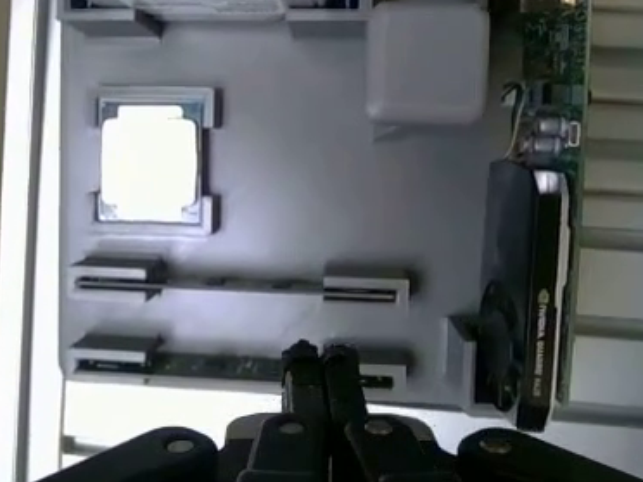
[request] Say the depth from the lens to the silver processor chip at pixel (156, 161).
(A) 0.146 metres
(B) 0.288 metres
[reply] (B)
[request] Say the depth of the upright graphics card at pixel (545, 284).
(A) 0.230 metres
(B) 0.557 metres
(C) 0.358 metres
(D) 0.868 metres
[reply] (A)
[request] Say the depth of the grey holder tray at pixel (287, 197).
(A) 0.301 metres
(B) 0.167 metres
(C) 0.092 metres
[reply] (A)
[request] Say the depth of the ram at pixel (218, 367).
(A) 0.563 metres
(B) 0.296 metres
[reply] (B)
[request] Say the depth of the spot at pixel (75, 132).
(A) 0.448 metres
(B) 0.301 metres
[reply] (B)
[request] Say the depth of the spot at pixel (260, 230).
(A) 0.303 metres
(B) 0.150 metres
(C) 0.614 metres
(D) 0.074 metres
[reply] (A)
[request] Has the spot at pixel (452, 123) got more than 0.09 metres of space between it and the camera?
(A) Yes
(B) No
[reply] (A)
